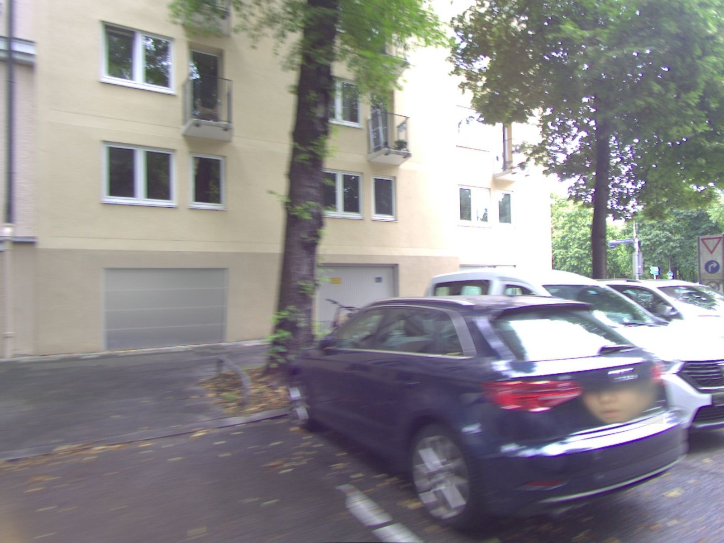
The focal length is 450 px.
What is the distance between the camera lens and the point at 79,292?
412 inches

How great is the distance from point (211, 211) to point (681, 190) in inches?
507

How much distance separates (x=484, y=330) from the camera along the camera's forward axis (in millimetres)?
2824

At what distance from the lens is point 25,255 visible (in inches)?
395

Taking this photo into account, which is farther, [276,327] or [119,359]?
[119,359]

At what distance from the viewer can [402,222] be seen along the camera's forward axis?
14885mm

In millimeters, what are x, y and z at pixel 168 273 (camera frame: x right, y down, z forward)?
(-4980, 63, 11564)

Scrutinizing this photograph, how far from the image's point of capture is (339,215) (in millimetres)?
13740

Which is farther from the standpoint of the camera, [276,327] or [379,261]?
[379,261]

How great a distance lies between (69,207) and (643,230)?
203 feet

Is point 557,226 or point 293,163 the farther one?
point 557,226

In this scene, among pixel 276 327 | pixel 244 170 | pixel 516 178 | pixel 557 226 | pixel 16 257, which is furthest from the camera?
pixel 557 226

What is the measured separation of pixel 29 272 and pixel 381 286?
30.3ft

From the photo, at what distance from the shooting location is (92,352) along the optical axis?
33.3ft

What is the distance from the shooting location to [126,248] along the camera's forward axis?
1096 centimetres

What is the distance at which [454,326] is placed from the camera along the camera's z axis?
2.94 m

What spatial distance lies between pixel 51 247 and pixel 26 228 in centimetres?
63

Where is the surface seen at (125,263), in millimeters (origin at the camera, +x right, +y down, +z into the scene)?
(-5820, -200, 11108)

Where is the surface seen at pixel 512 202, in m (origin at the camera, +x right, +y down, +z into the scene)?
(5.97, -2.63, 17.47)

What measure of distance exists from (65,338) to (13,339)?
945 millimetres

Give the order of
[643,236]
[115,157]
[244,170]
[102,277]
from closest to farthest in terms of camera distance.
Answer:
[102,277]
[244,170]
[115,157]
[643,236]

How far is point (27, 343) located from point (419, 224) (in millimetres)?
11144

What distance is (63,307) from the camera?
10.3 metres
